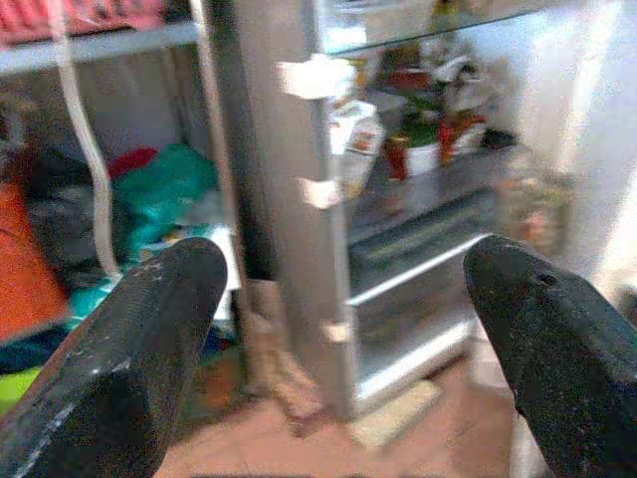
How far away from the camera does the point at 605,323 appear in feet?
0.203

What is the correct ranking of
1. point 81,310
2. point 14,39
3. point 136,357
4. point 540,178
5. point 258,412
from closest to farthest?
point 136,357
point 14,39
point 81,310
point 540,178
point 258,412

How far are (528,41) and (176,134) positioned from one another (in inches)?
28.19

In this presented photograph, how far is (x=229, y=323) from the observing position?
63.1cm

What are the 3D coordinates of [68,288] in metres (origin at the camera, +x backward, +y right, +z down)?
(-0.588, -0.372, 0.069)

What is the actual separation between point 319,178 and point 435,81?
452 millimetres

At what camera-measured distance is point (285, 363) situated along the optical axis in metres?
0.902

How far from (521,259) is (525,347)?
18mm

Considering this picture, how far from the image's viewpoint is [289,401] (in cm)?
88.3

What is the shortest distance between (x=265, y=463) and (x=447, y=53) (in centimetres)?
92.0

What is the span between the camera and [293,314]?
820mm

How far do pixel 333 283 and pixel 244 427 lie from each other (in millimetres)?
511

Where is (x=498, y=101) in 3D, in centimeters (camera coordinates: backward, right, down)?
(-81.3, 35.8, -28.4)

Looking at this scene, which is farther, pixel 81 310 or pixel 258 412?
pixel 258 412

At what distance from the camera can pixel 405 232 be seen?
0.805m

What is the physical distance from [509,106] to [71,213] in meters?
0.793

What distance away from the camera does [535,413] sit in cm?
7.3

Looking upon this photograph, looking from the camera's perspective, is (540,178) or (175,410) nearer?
(175,410)

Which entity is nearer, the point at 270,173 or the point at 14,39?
the point at 14,39

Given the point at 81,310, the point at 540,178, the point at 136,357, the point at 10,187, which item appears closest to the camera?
the point at 136,357

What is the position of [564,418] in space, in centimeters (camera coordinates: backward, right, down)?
(-6.5, 3.9, 2.9)

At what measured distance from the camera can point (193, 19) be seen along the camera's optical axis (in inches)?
19.79

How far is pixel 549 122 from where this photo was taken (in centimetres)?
74.1
